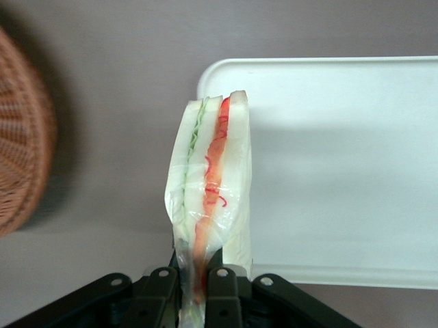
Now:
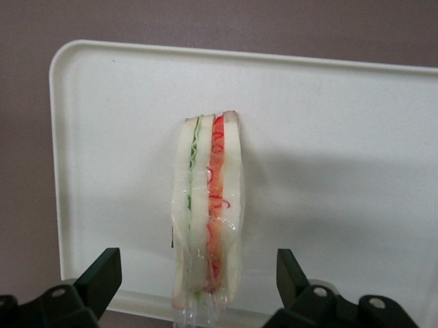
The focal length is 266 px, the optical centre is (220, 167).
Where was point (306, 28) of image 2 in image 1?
[424, 29]
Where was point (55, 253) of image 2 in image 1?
hidden
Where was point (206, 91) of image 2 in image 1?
[333, 91]
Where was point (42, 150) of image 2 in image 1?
hidden
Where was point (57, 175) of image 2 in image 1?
hidden
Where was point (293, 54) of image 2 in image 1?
[410, 52]
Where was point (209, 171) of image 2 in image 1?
moved
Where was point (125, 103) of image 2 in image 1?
[261, 107]
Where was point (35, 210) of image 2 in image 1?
hidden
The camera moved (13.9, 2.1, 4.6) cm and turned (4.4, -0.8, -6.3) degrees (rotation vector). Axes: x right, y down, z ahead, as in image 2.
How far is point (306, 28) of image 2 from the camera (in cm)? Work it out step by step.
Same point in image 1: (424, 29)
Lens distortion: small
With the camera's turn undone = (424, 29) rotated by (-4.4, 0.8, 6.3) degrees = (436, 75)
Parallax in x = 436 - 306 = 130 px
Pixels from centre = 436 - 220 = 216 px
Depth = (focal length * move right - pixels from centre * move ahead) / parallax = (266 * 13.9 - 216 * 4.6) / 130 = (3697.4 - 993.6) / 130 = 2703.8 / 130 = 20.8 cm
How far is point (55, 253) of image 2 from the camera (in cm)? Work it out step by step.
Same point in image 1: hidden, so can't triangulate
Estimated depth: about 28.8 cm
